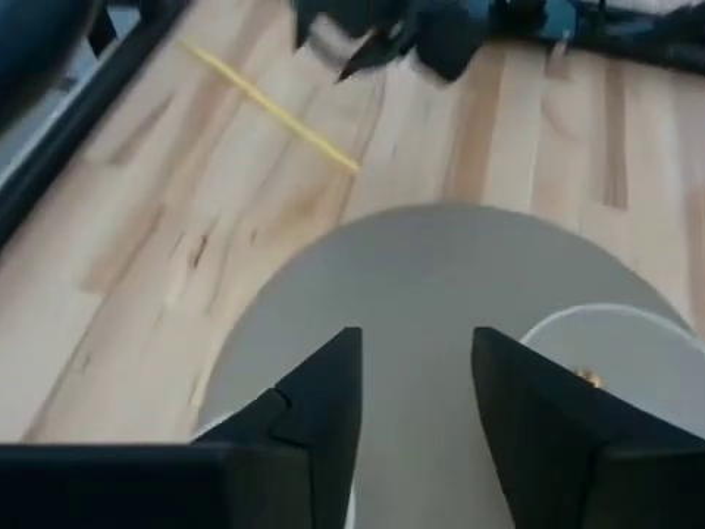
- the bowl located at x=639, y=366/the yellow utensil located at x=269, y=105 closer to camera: bowl
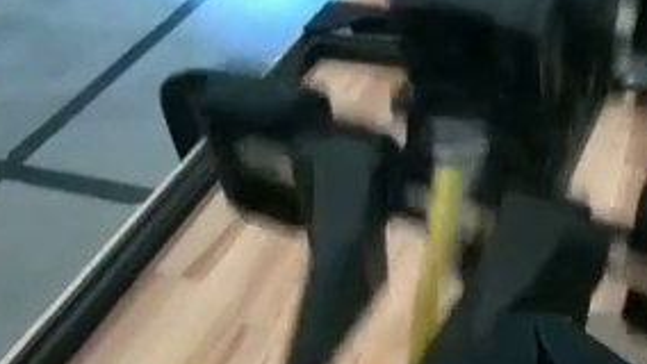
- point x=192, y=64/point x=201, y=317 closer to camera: point x=201, y=317
